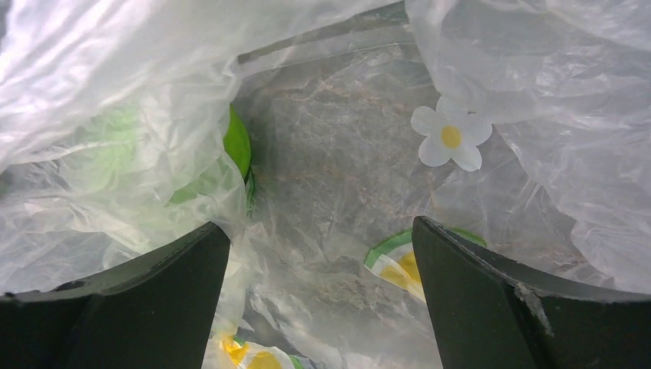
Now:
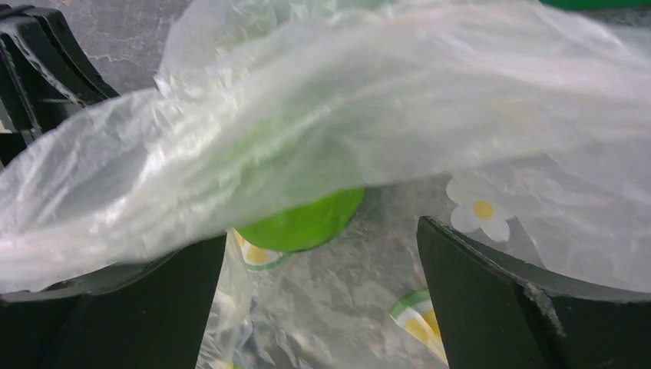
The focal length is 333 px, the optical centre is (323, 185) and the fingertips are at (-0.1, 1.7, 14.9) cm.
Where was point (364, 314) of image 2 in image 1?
[338, 268]
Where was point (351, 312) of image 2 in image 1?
[324, 268]
